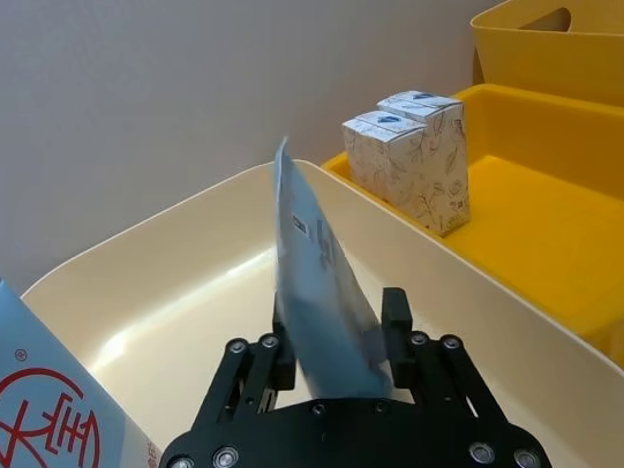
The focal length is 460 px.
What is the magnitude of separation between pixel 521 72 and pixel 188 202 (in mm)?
296

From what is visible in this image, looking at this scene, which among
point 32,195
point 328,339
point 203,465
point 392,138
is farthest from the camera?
point 32,195

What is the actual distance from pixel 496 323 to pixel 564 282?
0.102 metres

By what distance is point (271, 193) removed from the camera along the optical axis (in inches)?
15.67

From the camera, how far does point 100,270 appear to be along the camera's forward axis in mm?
365

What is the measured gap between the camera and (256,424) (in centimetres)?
11.9

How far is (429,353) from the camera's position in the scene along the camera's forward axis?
14.9cm

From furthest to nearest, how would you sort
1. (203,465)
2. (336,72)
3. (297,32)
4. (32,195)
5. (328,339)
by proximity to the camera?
(336,72), (297,32), (32,195), (328,339), (203,465)

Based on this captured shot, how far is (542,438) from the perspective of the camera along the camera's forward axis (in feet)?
0.690

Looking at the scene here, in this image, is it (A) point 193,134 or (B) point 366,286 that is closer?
(B) point 366,286

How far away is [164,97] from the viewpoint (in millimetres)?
339

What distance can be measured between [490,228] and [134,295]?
29.3 centimetres

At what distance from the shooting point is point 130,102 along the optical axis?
0.331 m

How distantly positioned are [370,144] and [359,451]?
230mm

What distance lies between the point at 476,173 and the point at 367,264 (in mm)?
151

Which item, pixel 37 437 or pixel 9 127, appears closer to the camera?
pixel 37 437

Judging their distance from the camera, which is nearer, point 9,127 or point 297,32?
point 9,127

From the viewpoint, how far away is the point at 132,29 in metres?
0.312

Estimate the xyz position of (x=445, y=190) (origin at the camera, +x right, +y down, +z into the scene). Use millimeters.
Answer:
(99, -32, 331)

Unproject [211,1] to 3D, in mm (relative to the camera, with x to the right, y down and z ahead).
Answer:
(-73, -168, 325)

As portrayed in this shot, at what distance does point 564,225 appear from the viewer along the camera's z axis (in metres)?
0.323

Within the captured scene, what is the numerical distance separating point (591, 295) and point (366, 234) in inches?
5.71

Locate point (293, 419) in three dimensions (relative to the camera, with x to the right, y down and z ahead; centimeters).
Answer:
(-0.5, 4.8, 12.0)
